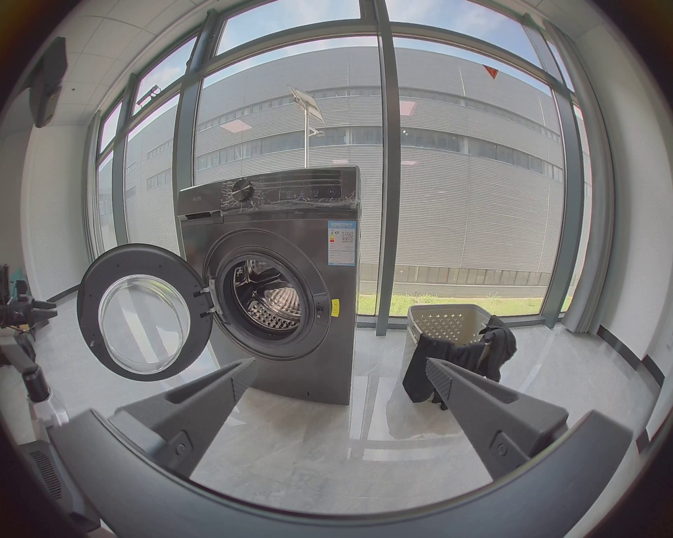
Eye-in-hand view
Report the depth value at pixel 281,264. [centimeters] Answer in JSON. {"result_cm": 48.0}
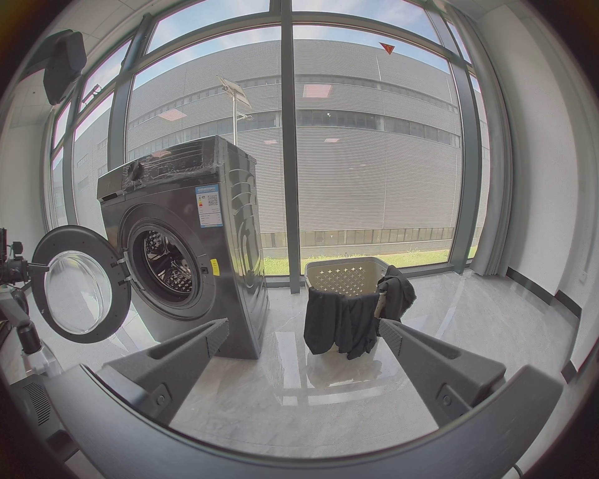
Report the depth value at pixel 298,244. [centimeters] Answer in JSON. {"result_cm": 100.4}
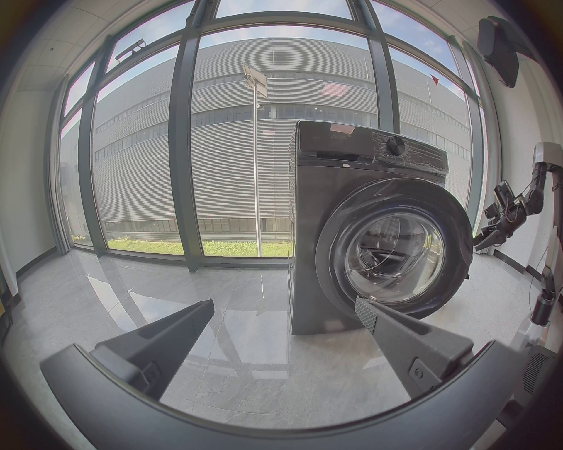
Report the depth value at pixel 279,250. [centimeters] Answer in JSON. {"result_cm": 119.8}
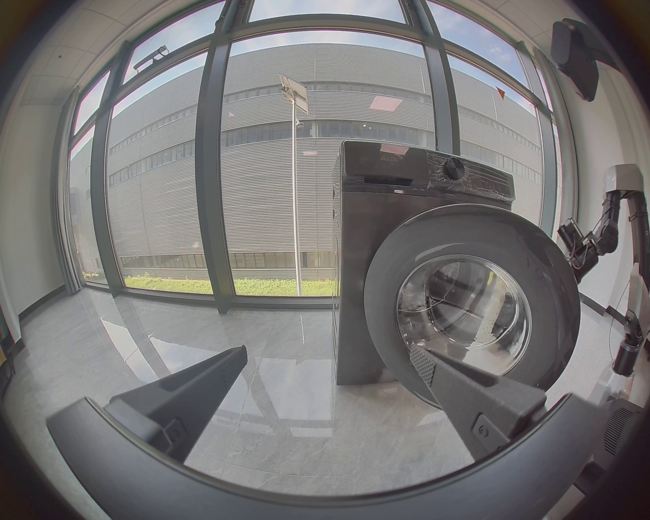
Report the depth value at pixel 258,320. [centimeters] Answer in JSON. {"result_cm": 105.4}
